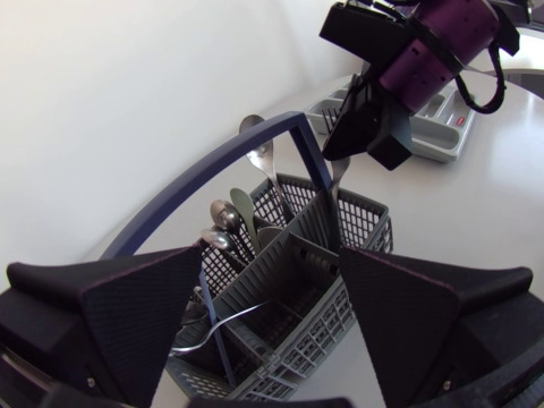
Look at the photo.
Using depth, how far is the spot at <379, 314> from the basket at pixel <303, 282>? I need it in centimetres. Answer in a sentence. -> Going straight from the spot at <379, 314> to the basket at pixel <303, 282> covers 19.8 cm.
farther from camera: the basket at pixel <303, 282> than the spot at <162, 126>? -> No
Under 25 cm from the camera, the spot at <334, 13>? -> Yes
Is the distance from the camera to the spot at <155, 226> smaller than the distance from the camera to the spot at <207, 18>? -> Yes
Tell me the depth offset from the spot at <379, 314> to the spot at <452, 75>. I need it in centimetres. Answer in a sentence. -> The front-to-back separation from the spot at <379, 314> back to the spot at <452, 75> is 5.1 cm.
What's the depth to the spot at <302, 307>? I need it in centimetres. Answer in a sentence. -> The spot at <302, 307> has a depth from the camera of 27.0 cm.
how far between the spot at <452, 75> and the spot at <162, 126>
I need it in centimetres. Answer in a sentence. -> Between the spot at <452, 75> and the spot at <162, 126>, the distance is 66.5 cm.
